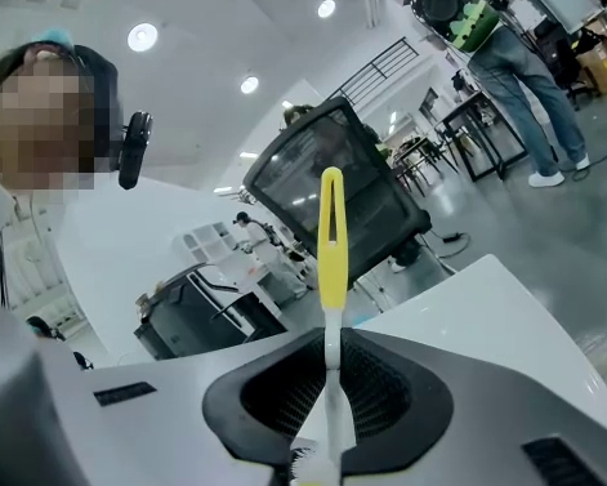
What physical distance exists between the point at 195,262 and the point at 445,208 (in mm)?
3142

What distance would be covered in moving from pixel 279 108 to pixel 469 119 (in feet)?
18.119

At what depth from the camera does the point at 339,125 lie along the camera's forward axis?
0.588 meters

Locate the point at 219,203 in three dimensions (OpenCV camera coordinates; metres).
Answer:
(-1.772, -0.815, 4.002)

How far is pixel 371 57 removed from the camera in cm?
375.0

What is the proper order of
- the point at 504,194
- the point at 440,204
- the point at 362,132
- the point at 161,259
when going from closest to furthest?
the point at 362,132
the point at 504,194
the point at 440,204
the point at 161,259

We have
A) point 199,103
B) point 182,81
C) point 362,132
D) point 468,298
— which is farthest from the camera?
point 199,103

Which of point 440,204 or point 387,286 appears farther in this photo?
point 440,204

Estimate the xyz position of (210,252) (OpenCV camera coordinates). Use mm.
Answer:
(-1409, 143, 2913)

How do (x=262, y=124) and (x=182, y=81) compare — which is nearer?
(x=182, y=81)

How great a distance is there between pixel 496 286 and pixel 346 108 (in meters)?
0.649

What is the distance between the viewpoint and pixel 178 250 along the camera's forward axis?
2676mm

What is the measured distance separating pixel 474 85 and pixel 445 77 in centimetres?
127.6

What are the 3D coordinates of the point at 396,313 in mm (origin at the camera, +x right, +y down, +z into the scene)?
(142, 114, 274)

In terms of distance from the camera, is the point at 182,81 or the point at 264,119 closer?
the point at 182,81

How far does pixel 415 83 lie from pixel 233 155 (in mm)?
6036

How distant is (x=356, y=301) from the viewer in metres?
1.466

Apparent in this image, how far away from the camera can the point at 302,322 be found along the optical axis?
2.055 m

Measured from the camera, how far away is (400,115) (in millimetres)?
4441

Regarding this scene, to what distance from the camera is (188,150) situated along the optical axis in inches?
208.27

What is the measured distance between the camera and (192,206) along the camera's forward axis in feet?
11.051

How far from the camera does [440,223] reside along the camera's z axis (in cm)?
142.6

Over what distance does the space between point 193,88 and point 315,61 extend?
3389 millimetres
